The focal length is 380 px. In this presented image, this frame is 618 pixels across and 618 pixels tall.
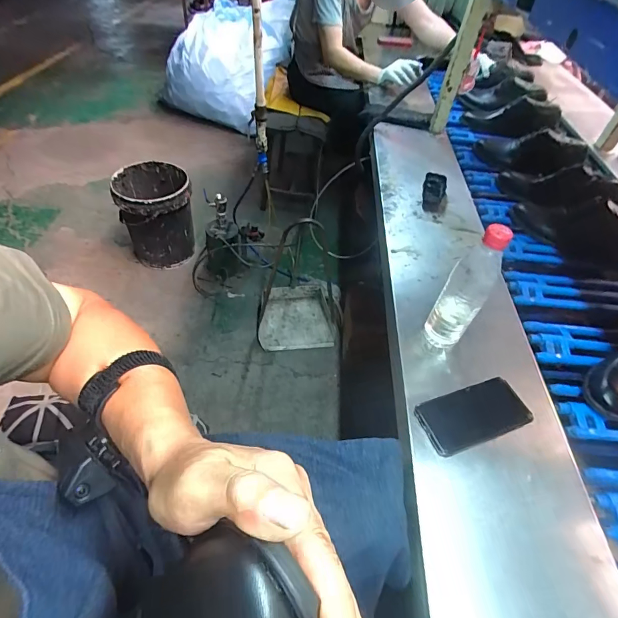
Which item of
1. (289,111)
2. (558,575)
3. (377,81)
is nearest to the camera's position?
(558,575)

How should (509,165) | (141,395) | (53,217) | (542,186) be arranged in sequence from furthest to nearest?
(53,217) > (509,165) > (542,186) > (141,395)

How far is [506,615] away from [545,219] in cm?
92.5

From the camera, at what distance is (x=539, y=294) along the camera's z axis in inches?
33.55

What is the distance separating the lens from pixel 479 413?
1.913 ft

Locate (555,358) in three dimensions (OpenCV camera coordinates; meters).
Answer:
(0.468, 0.094, 0.734)

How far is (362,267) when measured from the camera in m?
2.03

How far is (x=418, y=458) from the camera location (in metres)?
0.53

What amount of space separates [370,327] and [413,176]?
0.66 meters

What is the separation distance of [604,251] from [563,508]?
693 millimetres

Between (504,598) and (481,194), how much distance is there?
1030 mm

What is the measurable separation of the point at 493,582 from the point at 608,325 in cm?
63.4

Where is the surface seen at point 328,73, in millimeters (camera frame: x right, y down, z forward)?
(90, -1145, 1878)

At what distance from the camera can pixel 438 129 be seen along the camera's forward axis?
127.6 centimetres

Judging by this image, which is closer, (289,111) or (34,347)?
(34,347)

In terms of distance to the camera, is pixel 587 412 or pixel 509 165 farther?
pixel 509 165

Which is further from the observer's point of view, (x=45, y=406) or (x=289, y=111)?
(x=289, y=111)

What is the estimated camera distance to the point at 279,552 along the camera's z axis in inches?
5.91

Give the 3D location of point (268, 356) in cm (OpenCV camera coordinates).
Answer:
(-17.2, 20.0, 158.4)

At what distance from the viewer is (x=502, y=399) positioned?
0.60m

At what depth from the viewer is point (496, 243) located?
51.0 centimetres

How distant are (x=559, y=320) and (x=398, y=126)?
2.729 ft

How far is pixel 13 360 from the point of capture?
0.888 ft
